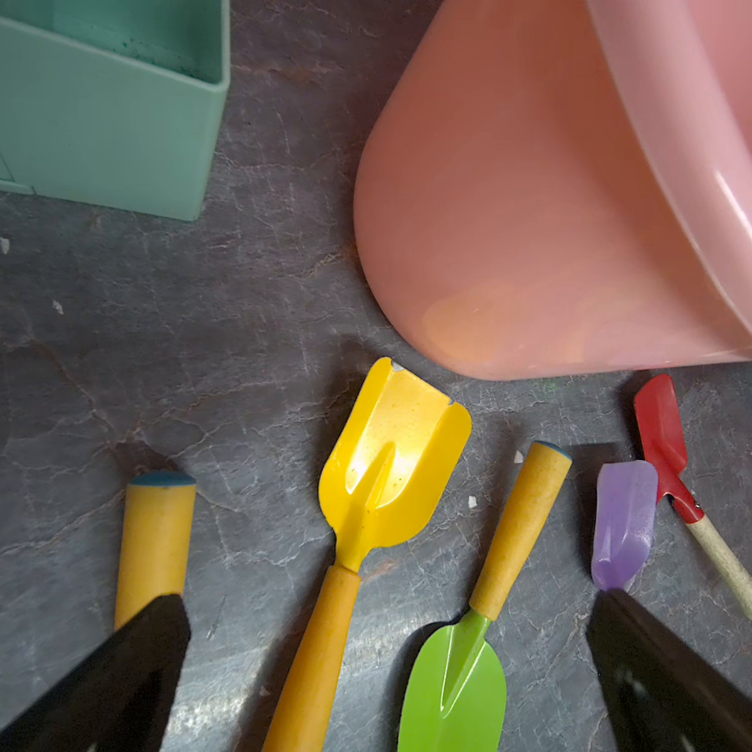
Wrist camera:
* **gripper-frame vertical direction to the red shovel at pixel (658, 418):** Down.
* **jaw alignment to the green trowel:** 37 millimetres right and 177 millimetres down.
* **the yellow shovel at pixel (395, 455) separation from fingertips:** 140 millimetres.
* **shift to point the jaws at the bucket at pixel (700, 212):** 61 millimetres right and 77 millimetres up.
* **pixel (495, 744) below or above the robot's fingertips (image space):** Below.
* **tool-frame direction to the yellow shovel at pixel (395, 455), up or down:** Down.
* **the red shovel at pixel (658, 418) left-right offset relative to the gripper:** 231 millimetres right.
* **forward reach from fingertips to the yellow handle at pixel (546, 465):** 141 millimetres.
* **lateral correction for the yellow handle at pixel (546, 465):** Right.
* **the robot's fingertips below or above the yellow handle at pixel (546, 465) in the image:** Below.
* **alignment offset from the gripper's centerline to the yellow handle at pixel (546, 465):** 95 millimetres right and 73 millimetres down.
